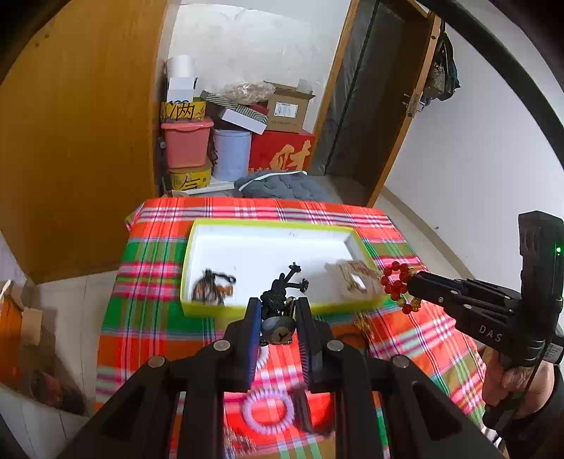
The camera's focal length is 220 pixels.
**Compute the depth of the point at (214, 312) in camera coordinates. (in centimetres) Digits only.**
23.2

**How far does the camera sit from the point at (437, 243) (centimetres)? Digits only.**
151.6

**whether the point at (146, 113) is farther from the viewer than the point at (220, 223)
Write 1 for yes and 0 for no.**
1

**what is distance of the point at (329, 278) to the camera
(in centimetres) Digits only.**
32.6

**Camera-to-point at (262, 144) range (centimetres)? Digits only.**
104.3

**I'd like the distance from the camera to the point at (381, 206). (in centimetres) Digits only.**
179.0

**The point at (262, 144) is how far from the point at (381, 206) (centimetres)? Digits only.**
126.8

